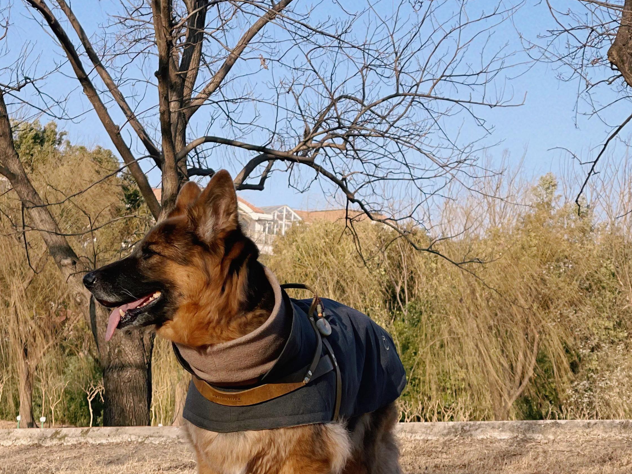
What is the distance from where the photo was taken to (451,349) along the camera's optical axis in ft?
57.9

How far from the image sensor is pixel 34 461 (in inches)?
354

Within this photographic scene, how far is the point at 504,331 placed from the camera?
1743 centimetres

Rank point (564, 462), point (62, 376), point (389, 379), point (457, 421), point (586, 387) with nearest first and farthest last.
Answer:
point (389, 379) < point (564, 462) < point (457, 421) < point (586, 387) < point (62, 376)

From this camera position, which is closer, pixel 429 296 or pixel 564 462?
pixel 564 462

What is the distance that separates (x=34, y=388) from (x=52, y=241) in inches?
390

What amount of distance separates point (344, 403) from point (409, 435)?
6.04m

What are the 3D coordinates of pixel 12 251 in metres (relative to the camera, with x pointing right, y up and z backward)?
(-6.76, -0.30, -21.15)

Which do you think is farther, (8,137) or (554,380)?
(554,380)

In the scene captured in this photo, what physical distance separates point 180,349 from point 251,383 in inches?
13.9

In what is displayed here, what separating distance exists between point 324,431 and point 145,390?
29.8ft

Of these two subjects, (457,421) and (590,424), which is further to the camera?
(457,421)

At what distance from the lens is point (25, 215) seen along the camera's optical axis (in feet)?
46.8

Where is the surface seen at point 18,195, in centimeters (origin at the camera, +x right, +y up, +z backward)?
(-452, 64, -1448)

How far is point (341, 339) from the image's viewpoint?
443 cm

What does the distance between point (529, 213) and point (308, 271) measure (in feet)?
15.4

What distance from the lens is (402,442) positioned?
32.3ft

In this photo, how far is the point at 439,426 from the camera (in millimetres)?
10213

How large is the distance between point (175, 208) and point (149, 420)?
9251 mm

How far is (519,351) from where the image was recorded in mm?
17366

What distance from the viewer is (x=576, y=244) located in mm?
17238

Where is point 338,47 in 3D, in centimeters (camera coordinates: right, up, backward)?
(24, 219, -1157)

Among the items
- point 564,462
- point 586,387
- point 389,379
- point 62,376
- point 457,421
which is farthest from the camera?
point 62,376
